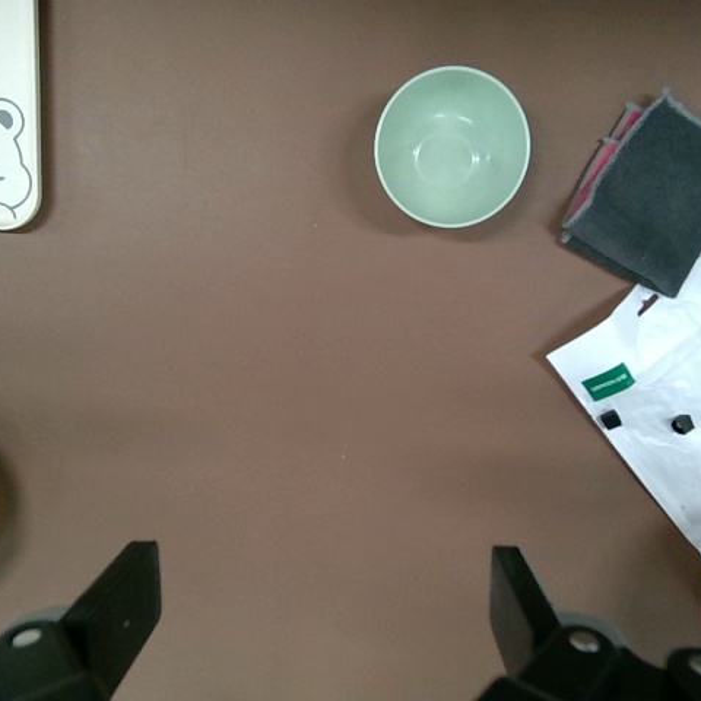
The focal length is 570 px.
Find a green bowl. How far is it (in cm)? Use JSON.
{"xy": [453, 130], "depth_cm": 47.4}
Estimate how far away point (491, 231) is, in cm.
50.2
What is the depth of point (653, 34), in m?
0.47
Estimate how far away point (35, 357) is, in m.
0.52
